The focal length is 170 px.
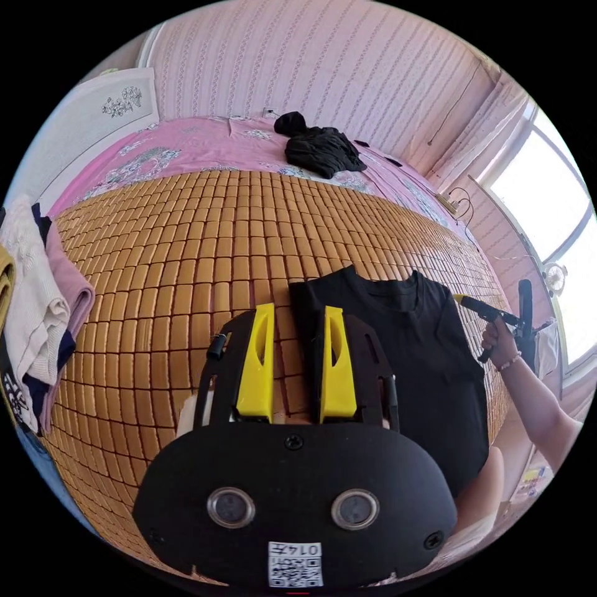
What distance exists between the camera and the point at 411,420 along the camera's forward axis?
18.5cm

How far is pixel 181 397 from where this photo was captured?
0.13 meters

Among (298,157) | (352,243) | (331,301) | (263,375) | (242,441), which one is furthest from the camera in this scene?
(298,157)

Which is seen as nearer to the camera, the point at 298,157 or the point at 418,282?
the point at 418,282

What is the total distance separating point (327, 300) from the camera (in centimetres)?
22.4

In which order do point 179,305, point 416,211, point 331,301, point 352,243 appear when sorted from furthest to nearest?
point 416,211 > point 352,243 > point 331,301 > point 179,305

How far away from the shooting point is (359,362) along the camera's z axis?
0.08m

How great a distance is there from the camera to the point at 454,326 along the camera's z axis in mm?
296

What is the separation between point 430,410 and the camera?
19.8 centimetres

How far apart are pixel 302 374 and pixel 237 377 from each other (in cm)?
12.0

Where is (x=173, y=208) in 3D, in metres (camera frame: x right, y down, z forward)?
(-0.225, -0.170, 0.231)

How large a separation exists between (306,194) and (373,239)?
0.572ft

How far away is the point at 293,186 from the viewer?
34.1cm

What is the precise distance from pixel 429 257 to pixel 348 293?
0.33 metres

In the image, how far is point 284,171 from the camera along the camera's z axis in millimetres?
368

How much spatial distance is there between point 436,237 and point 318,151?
1.566 feet

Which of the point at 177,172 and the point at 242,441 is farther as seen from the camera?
the point at 177,172

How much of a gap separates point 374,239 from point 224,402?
1.222 feet

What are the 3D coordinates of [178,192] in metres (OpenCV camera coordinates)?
(-0.238, -0.220, 0.249)

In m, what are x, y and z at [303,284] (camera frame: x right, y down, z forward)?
(0.003, -0.026, 0.216)

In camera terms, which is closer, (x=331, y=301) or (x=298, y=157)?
(x=331, y=301)

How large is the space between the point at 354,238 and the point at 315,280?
0.486 feet

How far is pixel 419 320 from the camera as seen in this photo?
26.4cm
